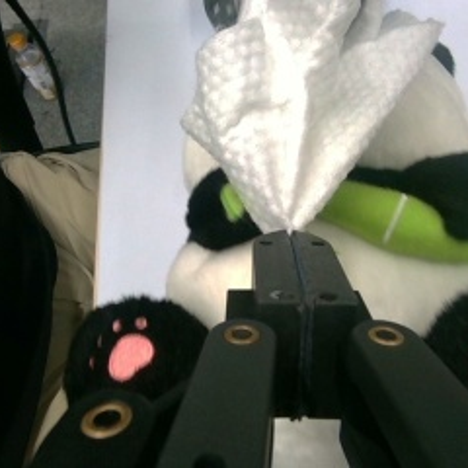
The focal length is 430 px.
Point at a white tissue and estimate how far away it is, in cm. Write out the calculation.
Location: (309, 108)
Opposite edges: (218, 33), (369, 138)
Size in pixels = sqrt((369 - 218)**2 + (138 - 33)**2) = 184 px
Physical size ~ 4.4 cm
Distance = focal length * physical size / size in pixels = 430 * 4.4 / 184 = 10.3 cm
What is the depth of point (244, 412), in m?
0.05
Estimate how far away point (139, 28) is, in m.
0.35
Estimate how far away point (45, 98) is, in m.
1.26
